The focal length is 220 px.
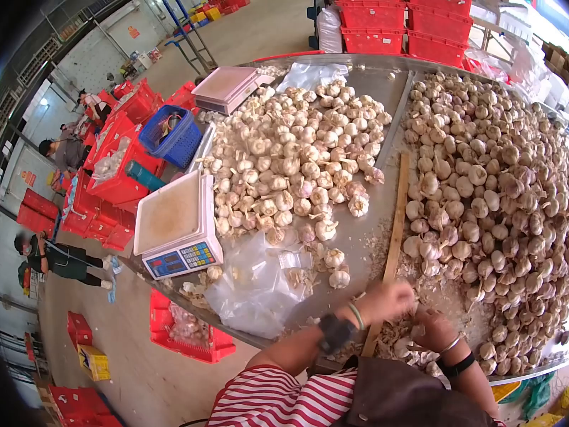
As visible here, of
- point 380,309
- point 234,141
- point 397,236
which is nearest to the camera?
point 380,309

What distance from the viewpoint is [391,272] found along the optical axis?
477 mm

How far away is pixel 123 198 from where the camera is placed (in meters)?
1.229

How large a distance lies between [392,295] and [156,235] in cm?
70.1

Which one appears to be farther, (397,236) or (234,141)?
(234,141)

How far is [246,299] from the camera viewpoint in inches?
20.38

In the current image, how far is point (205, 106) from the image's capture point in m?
0.948

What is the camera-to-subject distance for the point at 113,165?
108.4 centimetres

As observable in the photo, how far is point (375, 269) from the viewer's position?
0.513m

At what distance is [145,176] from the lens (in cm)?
74.4

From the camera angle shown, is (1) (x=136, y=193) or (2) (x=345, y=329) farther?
(1) (x=136, y=193)

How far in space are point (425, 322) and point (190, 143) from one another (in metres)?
1.009

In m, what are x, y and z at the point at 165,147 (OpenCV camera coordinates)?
(-0.471, -0.257, 0.740)

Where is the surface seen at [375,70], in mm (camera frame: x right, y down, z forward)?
(405, -662, 781)

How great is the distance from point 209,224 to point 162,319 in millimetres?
1180

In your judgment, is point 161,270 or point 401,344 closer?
point 401,344

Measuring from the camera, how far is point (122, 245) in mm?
1972

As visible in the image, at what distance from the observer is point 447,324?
1.025 feet

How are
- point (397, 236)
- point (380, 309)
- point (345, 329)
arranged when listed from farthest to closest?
point (397, 236)
point (380, 309)
point (345, 329)

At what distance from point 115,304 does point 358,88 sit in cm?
284.9

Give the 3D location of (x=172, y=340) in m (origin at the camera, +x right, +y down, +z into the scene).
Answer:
(-0.829, 0.903, 1.222)

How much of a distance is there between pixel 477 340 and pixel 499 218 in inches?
13.25

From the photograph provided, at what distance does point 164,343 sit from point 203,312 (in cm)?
103.9
